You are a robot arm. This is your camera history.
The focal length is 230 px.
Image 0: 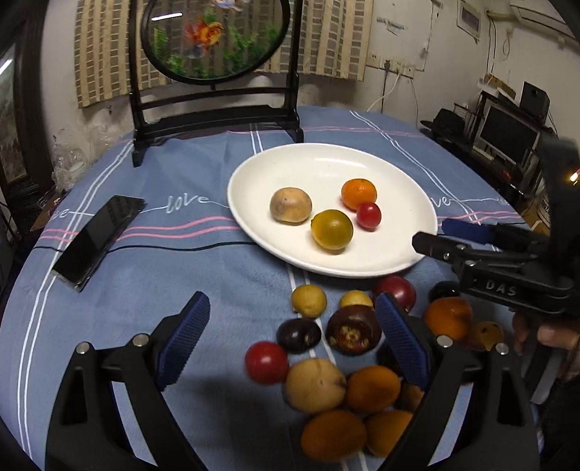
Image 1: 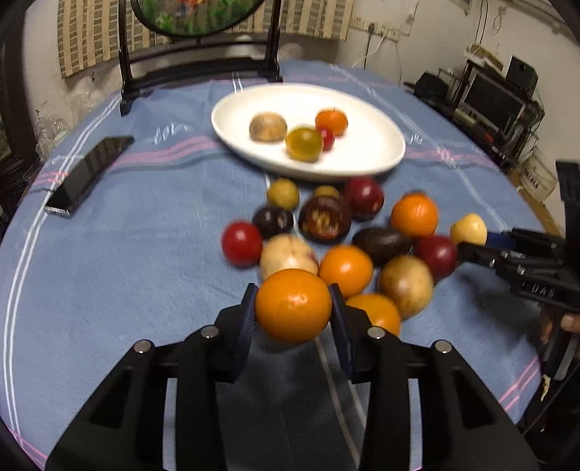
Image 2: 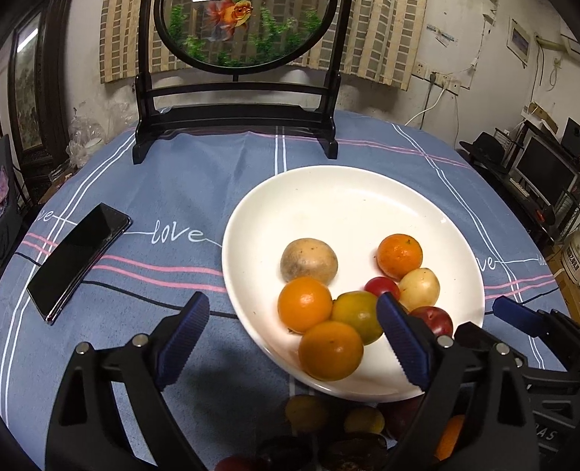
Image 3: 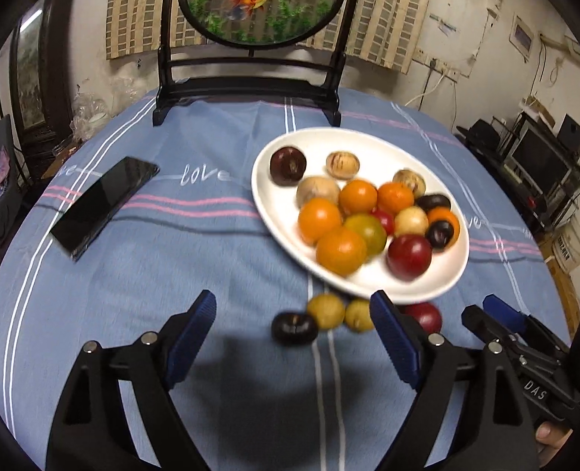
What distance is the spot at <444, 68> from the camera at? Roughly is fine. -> Maybe 76 centimeters.
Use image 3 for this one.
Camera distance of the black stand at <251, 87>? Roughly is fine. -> Maybe 38 centimeters.
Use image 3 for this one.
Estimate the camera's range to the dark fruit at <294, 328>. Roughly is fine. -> Depth: 14 centimeters.
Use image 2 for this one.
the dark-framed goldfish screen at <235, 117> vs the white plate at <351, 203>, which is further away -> The dark-framed goldfish screen is more distant.
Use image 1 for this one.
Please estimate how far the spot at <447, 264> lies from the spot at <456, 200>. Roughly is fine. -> About 16 centimeters, straight-line.
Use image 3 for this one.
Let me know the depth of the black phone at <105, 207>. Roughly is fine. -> 19 centimeters, roughly.
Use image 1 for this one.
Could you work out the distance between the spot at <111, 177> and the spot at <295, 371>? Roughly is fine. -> Close to 28 centimeters.
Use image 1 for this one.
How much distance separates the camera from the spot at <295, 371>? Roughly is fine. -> Roughly 12 centimeters.
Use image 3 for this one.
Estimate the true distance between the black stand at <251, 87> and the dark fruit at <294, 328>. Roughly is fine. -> My estimate is 43 centimeters.
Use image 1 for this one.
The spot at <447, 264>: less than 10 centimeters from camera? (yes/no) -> no
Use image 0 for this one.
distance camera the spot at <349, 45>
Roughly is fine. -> Its depth is about 75 centimeters.
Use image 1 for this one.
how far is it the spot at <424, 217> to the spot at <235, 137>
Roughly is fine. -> They're about 23 centimeters apart.
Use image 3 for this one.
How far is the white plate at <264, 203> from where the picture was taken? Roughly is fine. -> Somewhere near 19 centimeters.
